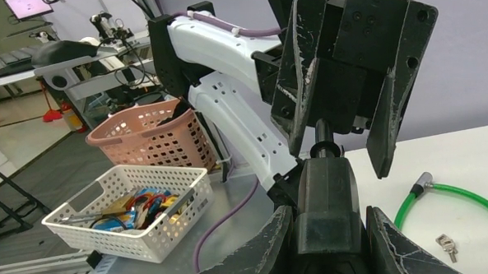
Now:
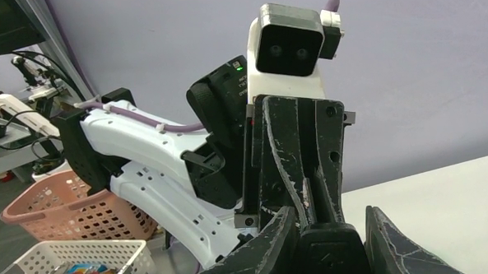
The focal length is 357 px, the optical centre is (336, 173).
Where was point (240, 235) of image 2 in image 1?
[297, 158]
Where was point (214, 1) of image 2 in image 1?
out of view
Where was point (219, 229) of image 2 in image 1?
[279, 149]
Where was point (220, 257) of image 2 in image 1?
[277, 174]
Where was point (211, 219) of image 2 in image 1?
[273, 139]
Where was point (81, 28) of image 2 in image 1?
out of view
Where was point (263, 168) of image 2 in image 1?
moved
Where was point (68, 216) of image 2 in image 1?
[140, 143]
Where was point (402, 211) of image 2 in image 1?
[454, 161]
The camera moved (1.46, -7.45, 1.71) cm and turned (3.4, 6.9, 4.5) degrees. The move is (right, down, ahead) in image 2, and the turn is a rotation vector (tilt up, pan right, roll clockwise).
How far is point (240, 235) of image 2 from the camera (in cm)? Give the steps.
In image 1: (297, 158)
Lens distortion: small
Without the rotation = (297, 158) rotated by (-3.4, -6.9, -4.5) degrees = (253, 184)
Parallax in y = 184 - 235 = -51 px
Pixels from centre = 184 - 173 = 11 px
Depth = (focal length · move down - pixels from centre · move ahead) / parallax = (357 · (-7.45) - 11 · 1.71) / (-51) = (-2659.65 - 18.81) / (-51) = -2678.46 / (-51) = 52.5 cm
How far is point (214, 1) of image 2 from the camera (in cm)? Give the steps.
In image 1: out of view, so can't triangulate
Estimated depth ≈ 62.8 cm
